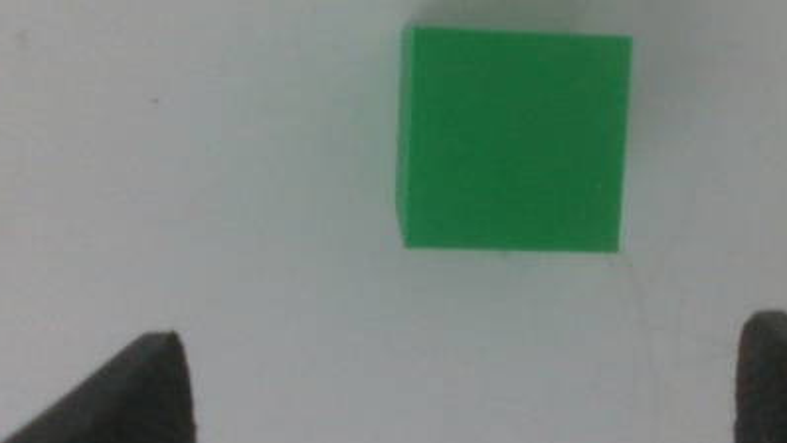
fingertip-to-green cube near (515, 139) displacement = right: 0 inches; up: 0 inches; forward: 4 inches
